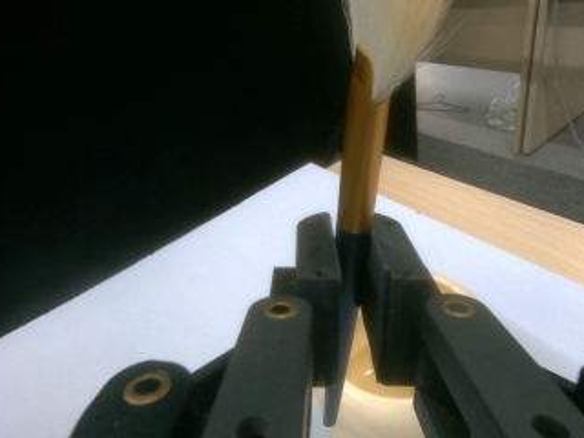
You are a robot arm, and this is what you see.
Prompt: How much farther off is the spot at pixel (292, 141) than the spot at pixel (349, 395)?
1: 69 in 2: 131 in 3: 19 in 4: 36 in
Response: 3

Prompt: camera to the brush at pixel (360, 156) longer than camera to the spot at pixel (203, 227)?
1: No 2: Yes
Response: 1

Prompt: Okay, the spot at pixel (385, 79) versus the spot at pixel (132, 93): which one's closer to the camera?
1: the spot at pixel (385, 79) 2: the spot at pixel (132, 93)
Response: 1

Prompt: Say the depth of the spot at pixel (349, 245).
1: 4 in 2: 7 in 3: 1 in 4: 2 in
Response: 1

Prompt: So how far is the brush at pixel (360, 156) from the spot at pixel (292, 141)?
1: 9 in 2: 6 in 3: 23 in 4: 15 in
Response: 3

Prompt: The spot at pixel (354, 199) — depth?
1: 3 in 2: 2 in
Response: 1

